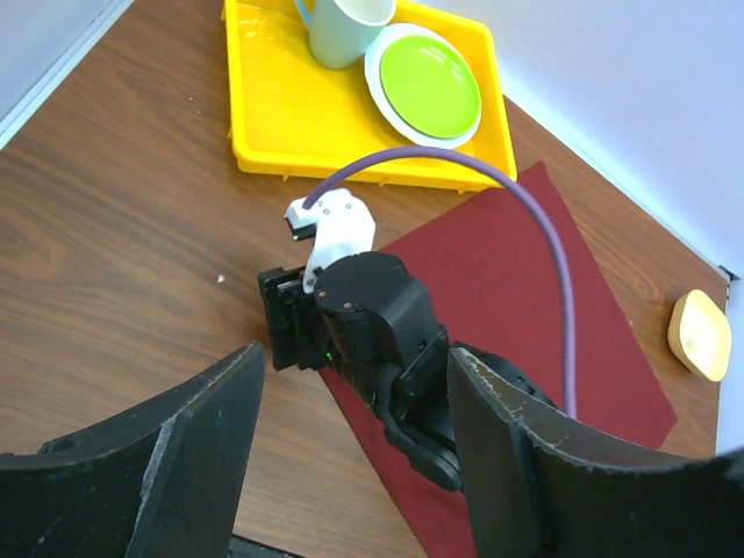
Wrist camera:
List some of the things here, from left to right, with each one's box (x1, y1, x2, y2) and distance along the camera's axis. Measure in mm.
1. pale yellow container: [223, 0, 516, 192], 544 mm
2. light blue mug: [295, 0, 395, 69], 515 mm
3. dark red cloth: [322, 164, 677, 558], 638 mm
4. white plate: [364, 23, 481, 149], 571 mm
5. green plate: [380, 36, 481, 140], 611 mm
6. pale yellow container: [667, 289, 732, 382], 795 mm

